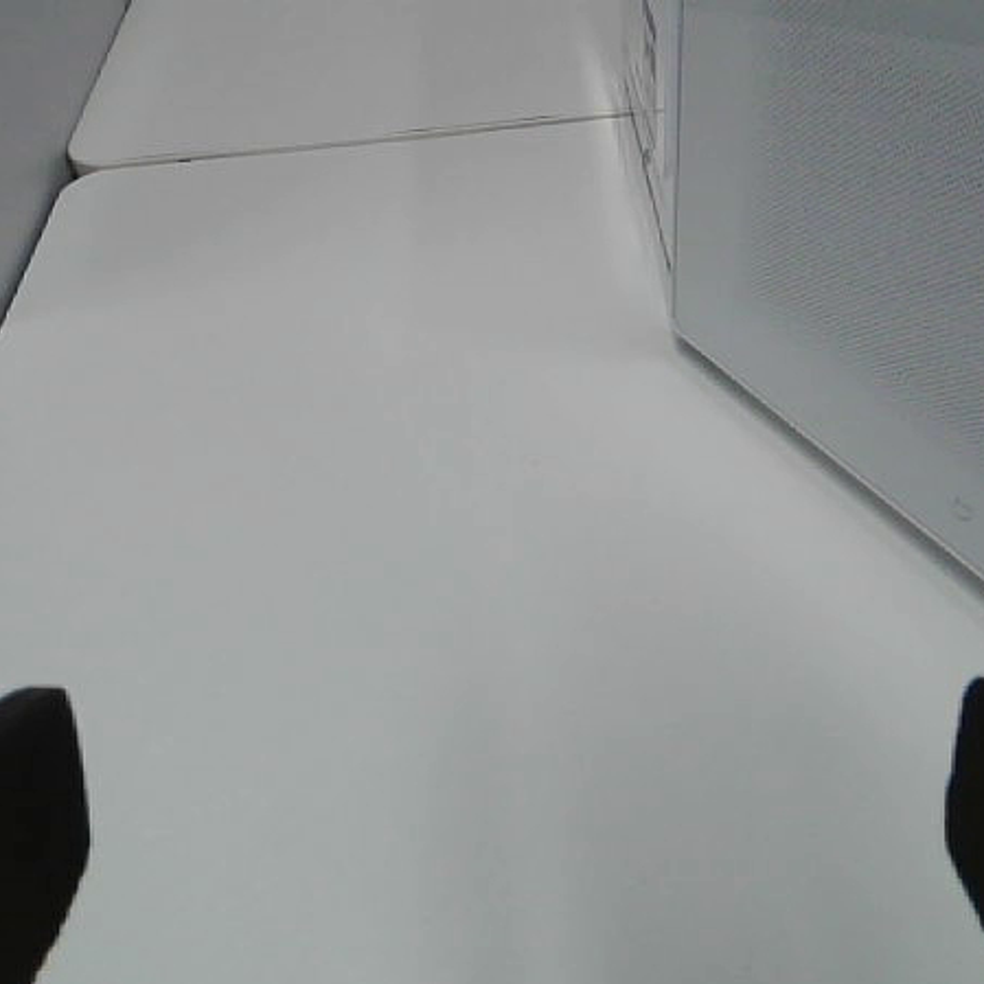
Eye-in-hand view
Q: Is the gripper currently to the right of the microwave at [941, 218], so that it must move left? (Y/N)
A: N.
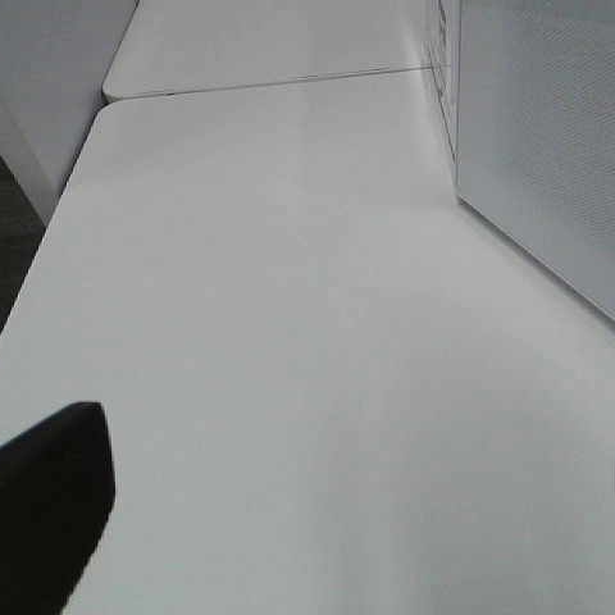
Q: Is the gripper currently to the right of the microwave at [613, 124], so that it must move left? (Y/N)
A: N.
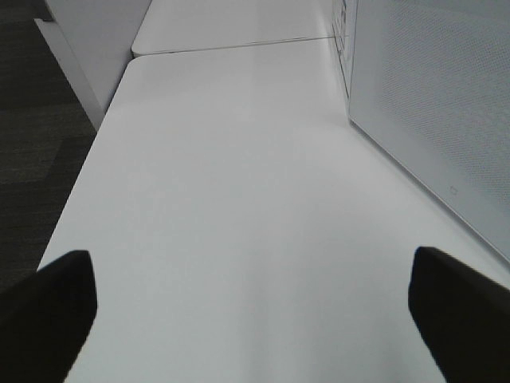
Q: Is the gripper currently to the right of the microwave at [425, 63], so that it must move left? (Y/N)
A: N.
